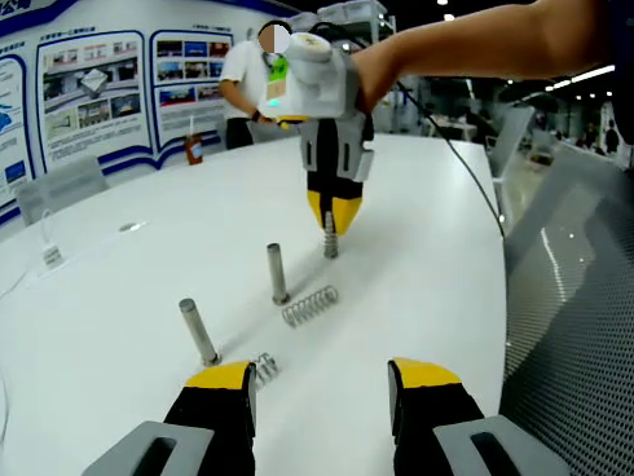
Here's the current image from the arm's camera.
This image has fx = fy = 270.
**Depth to the spot at pixel (x=124, y=409), please. (Unit: inches)**
5.3 inches

**how far behind the spot at pixel (x=421, y=343), depth-wise, is the spot at pixel (x=144, y=211), in inches?**
12.8 inches

**So how far away from us is the spot at pixel (x=189, y=123) in this picture, in inches?**
86.0 inches

